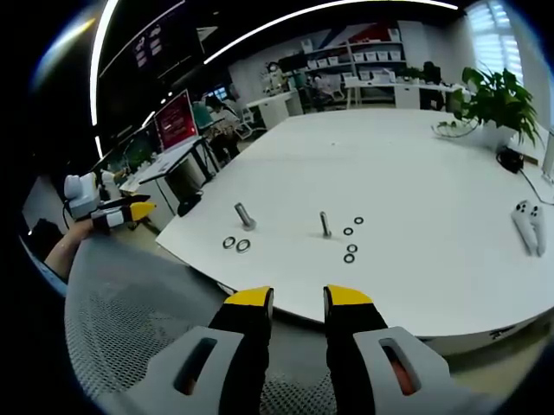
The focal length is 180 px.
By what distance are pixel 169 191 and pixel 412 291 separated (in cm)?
245.0

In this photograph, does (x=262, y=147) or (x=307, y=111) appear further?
(x=307, y=111)

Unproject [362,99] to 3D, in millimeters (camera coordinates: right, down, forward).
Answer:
(1969, -2933, 4093)

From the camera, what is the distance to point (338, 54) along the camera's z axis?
3.761m

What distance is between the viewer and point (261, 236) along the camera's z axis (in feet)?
1.312

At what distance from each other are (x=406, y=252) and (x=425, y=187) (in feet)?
0.678

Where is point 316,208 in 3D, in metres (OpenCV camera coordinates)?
(0.060, 0.004, 0.417)

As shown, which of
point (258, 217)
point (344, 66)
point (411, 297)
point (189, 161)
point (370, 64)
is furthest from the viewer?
point (344, 66)

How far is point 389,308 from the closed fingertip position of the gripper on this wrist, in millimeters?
180

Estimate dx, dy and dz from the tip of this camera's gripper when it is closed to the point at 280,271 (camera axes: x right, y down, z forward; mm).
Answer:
(-28, 61, 191)

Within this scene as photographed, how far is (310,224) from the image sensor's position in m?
0.386

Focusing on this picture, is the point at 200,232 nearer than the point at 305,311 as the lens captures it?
No

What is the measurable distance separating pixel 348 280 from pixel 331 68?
579.6cm

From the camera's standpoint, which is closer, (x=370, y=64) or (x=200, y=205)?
(x=200, y=205)

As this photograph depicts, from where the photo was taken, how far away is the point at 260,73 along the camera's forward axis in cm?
493.5

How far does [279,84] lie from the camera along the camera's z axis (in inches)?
167.40

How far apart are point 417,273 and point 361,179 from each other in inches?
11.40

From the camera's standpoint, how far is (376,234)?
314 millimetres

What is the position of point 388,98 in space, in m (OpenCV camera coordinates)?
(2.613, -2.909, 3.722)

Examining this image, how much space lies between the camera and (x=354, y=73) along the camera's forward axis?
3.905 meters

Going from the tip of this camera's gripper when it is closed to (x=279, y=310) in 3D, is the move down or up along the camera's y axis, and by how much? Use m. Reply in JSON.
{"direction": "down", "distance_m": 0.113}

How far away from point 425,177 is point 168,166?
874 millimetres

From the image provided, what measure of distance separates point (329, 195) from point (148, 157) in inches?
140.76

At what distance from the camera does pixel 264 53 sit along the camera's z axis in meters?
4.573

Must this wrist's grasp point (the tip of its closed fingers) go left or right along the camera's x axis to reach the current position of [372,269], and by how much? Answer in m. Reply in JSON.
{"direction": "right", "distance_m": 0.124}

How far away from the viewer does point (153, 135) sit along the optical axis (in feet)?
12.693

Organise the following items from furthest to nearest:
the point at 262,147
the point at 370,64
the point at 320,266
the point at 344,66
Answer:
the point at 344,66, the point at 370,64, the point at 262,147, the point at 320,266
